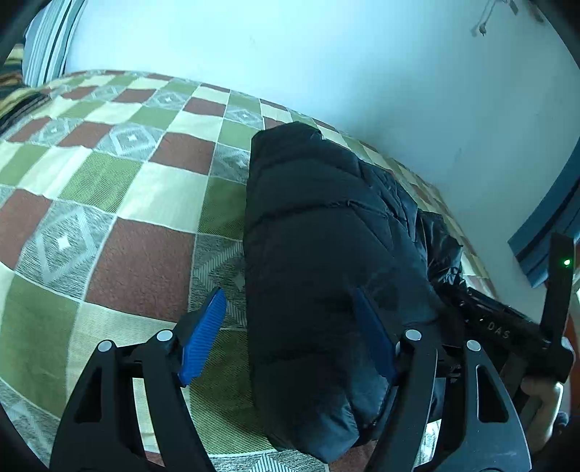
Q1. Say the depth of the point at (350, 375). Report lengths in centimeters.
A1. It's 9.4 centimeters away.

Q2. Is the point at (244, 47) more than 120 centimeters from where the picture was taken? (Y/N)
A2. N

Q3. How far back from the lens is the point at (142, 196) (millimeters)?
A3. The depth is 221 millimeters.

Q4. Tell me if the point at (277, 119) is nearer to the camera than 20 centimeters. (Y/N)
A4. N

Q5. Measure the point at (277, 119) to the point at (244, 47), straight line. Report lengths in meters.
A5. Just about 0.308 meters.

